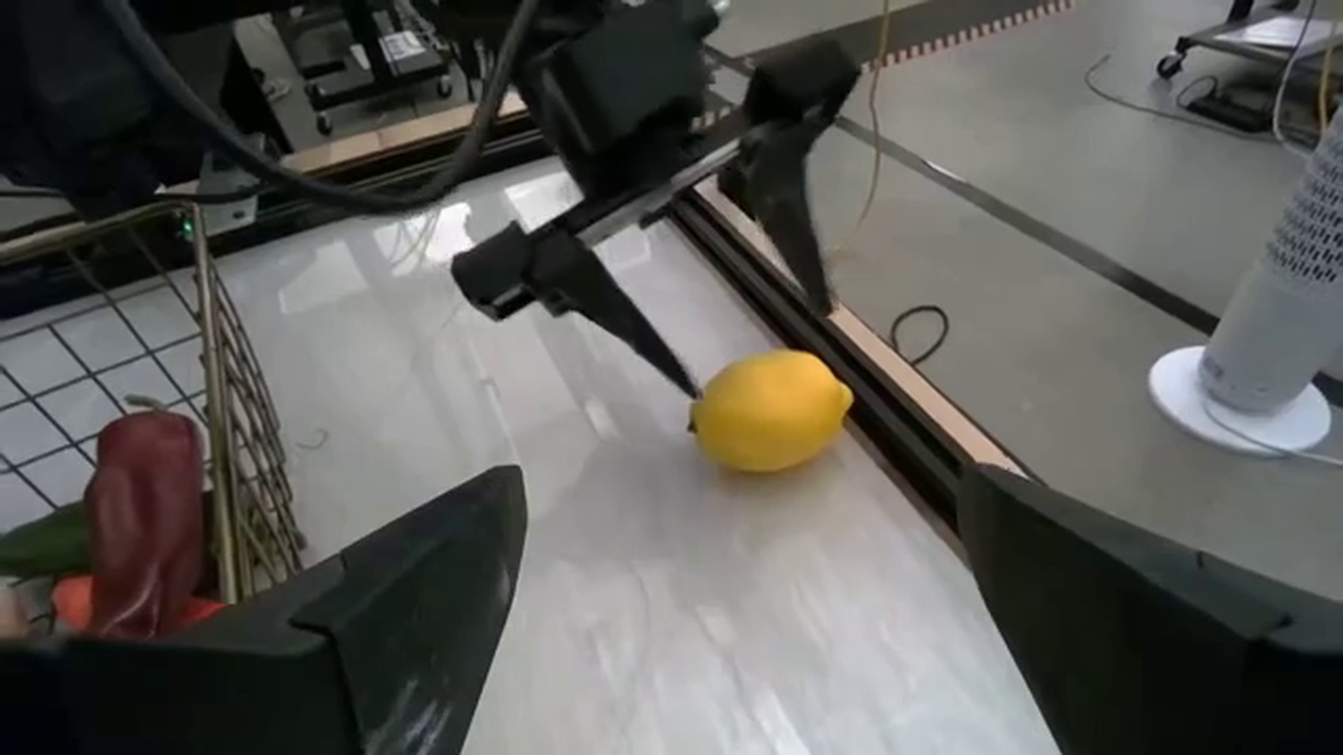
Edge to edge, how wide is the lemon?
[a] 11.4 centimetres [b] 3.4 centimetres [c] 6.2 centimetres
c
Looking at this photo, what's the depth of the lemon?
[a] 28.8 centimetres [b] 19.4 centimetres [c] 8.9 centimetres [d] 13.1 centimetres
a
